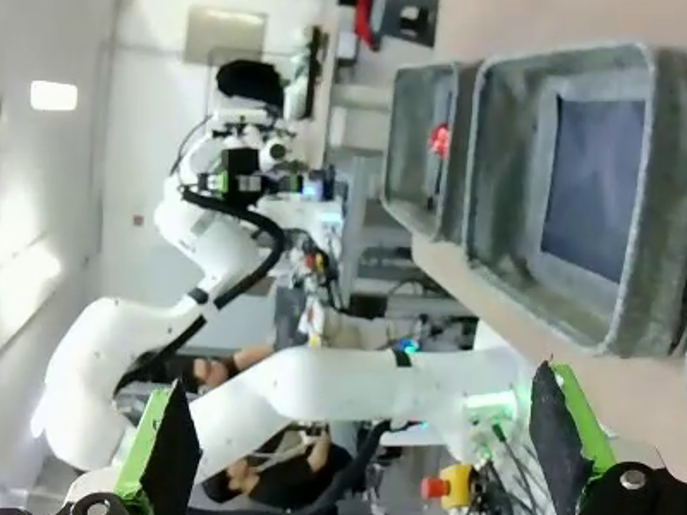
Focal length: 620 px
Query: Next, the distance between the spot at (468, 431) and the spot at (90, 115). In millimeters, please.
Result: 4756 mm.
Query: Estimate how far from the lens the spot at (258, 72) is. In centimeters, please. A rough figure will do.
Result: 508 cm.
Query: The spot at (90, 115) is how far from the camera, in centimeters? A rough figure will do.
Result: 486 cm.
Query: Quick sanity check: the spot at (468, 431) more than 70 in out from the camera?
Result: No.
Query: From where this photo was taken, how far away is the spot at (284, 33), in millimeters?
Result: 5463 mm.
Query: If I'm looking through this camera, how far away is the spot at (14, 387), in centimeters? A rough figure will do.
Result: 350 cm.
